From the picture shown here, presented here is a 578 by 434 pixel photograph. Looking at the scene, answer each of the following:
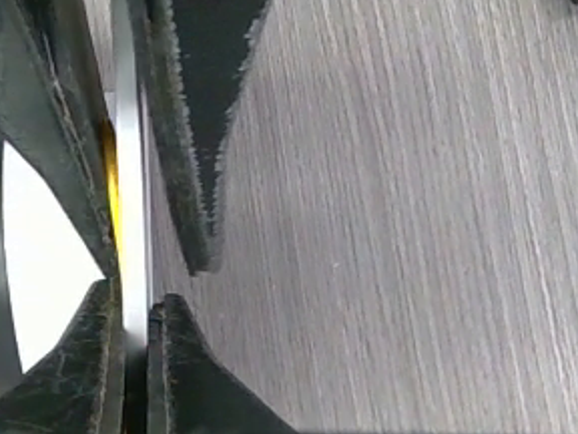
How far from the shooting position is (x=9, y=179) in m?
0.172

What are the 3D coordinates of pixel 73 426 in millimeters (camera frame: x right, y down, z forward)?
(-22, 22, 80)

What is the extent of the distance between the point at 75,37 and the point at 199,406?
6.4cm

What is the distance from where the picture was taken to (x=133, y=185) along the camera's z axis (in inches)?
4.63

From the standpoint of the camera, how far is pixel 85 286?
0.571 feet

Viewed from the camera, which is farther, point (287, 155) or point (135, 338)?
point (287, 155)

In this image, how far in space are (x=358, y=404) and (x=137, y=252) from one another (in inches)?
8.43

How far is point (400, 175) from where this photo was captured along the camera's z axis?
1.067ft

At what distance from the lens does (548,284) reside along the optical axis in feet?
1.083

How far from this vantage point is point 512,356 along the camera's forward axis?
32.5cm

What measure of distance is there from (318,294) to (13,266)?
0.163 metres

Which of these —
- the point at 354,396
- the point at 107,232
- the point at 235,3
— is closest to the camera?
the point at 235,3

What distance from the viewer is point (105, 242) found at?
13.4 centimetres

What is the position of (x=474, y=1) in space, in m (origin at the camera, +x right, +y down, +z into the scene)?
(0.074, -0.088, 0.337)

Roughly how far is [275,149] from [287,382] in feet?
0.301

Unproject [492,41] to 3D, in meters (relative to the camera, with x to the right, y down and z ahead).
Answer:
(0.081, -0.071, 0.336)

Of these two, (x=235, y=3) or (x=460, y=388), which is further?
(x=460, y=388)

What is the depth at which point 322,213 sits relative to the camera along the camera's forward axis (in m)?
0.319

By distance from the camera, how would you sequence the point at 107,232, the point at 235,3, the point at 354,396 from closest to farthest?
the point at 235,3 < the point at 107,232 < the point at 354,396

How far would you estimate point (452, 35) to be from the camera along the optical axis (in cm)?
33.4

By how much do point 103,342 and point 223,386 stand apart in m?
0.023

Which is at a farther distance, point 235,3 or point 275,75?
point 275,75

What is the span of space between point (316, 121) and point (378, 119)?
25 mm
